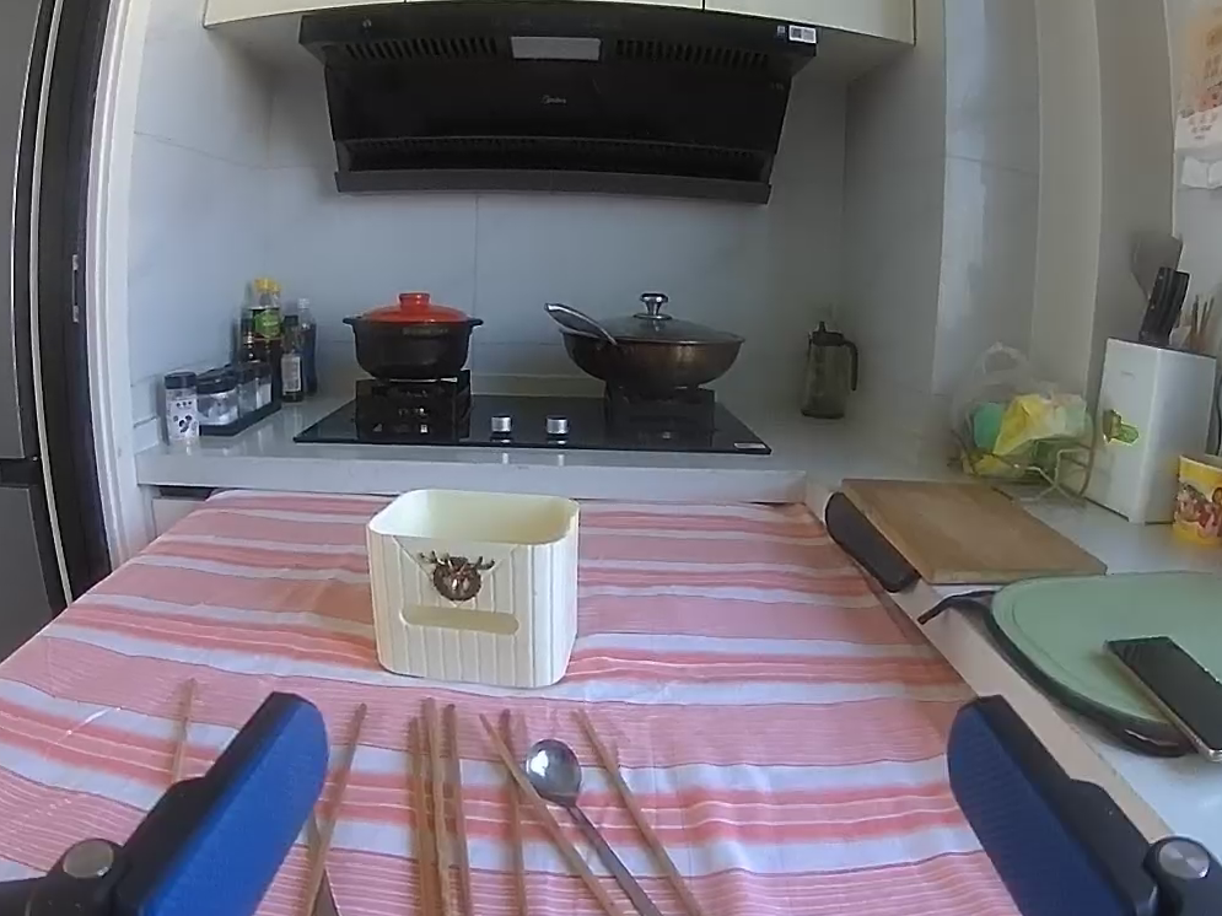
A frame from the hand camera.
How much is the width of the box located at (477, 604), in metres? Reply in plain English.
To fit around the box located at (477, 604), the fingers should spread 0.166 metres.
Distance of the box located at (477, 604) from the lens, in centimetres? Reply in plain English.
Along the camera's viewing axis, the box located at (477, 604) is 57.0 centimetres out.
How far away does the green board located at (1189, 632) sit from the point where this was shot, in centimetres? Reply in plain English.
The depth of the green board located at (1189, 632) is 52.4 centimetres.
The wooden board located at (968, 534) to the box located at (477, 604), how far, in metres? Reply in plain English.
The segment joining the wooden board located at (968, 534) and the box located at (477, 604) has a length of 0.521 metres.
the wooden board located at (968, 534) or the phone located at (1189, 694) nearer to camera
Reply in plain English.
In the depth comparison of the wooden board located at (968, 534) and the phone located at (1189, 694), the closer one is the phone.
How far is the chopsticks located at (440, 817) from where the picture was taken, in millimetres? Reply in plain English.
The chopsticks located at (440, 817) appears at a camera distance of 422 millimetres.
